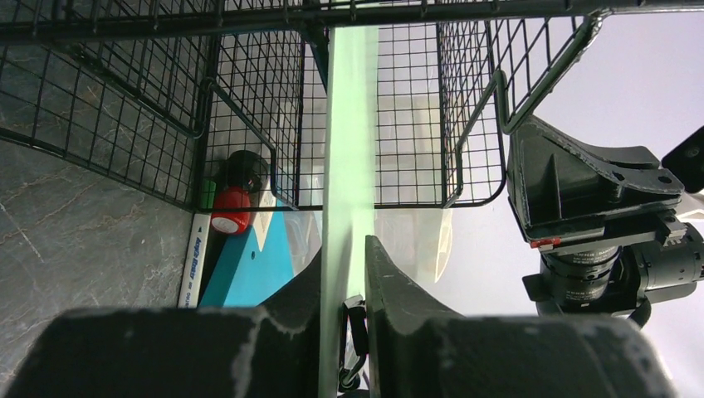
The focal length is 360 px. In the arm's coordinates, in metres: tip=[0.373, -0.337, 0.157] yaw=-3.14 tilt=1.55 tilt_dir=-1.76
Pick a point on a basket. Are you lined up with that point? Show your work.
Basket: pixel (226, 68)
Going straight down, the gripper lands at: (37, 260)
Gap right in the picture ≈ 0.094 m
Gap up in the picture ≈ 0.235 m
Picture right, in the arm's axes = (cos(yaw), sin(yaw)) = (cos(-3.14), sin(-3.14)) = (-1.000, -0.002)
Picture up, in the arm's axes = (-sin(yaw), cos(yaw)) = (0.002, -1.000)
Move = gap right * picture right + gap up * picture up = 0.094 * (-1.000, -0.002) + 0.235 * (0.002, -1.000) = (-0.094, -0.235) m
Goal = tip + move = (0.373, -0.337) + (-0.094, -0.235) = (0.279, -0.572) m
Distance to move = sqrt((-0.094)^2 + (-0.235)^2) = 0.253 m
Lined up (within 0.02 m)? 0.253 >= 0.02, so no
